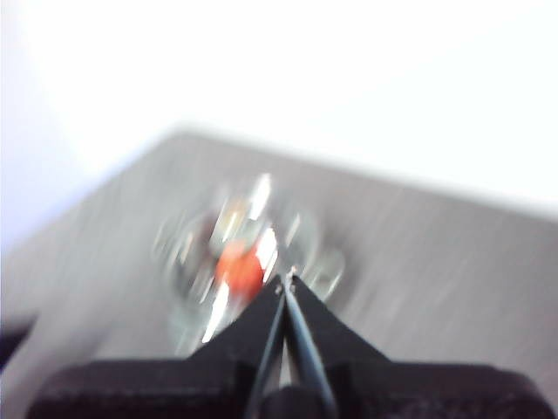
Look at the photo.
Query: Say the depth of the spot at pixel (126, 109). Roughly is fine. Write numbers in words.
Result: one hundred seven centimetres
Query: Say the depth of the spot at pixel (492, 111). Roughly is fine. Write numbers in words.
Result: seventy-one centimetres
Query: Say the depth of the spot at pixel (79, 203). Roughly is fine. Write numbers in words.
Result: ninety-one centimetres
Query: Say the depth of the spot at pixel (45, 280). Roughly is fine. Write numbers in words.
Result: seventy-five centimetres
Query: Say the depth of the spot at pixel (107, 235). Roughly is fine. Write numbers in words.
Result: eighty-three centimetres
